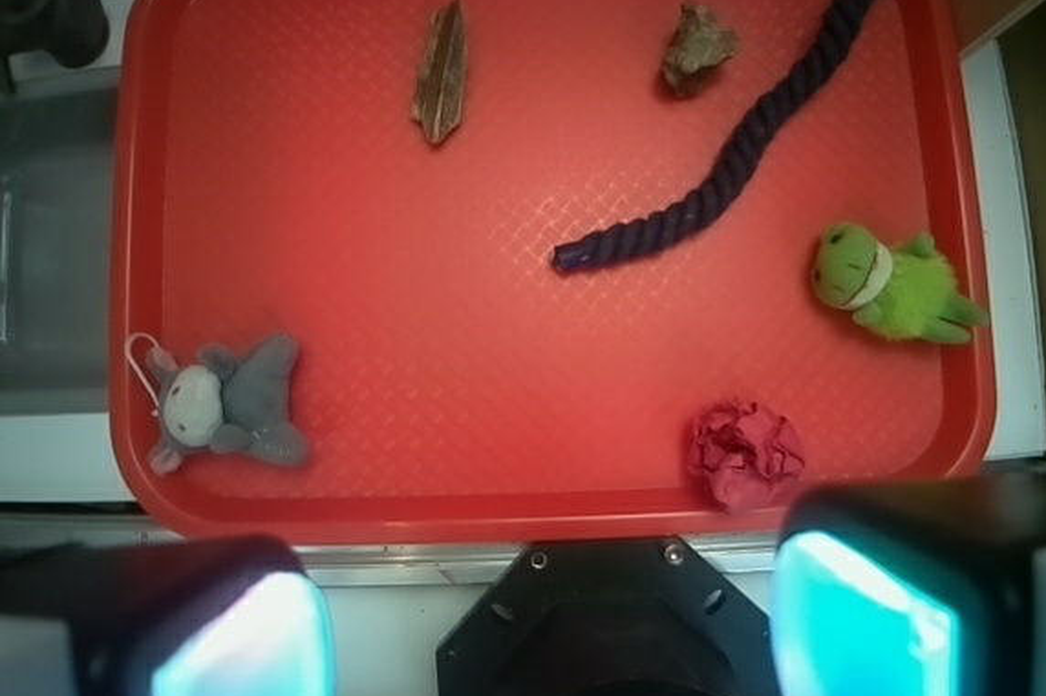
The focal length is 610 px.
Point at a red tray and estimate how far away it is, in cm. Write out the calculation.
Location: (366, 254)
Endpoints: (113, 233), (976, 212)
Apparent size = √((976 - 113)² + (233 - 212)²) = 863 px
True size ≈ 40.0 cm
Distance from the camera = focal length × true size / apparent size = 610 × 40.0 / 863 = 28.3 cm
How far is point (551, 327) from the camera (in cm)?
27.9
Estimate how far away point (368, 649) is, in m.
0.27
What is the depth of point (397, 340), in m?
0.28
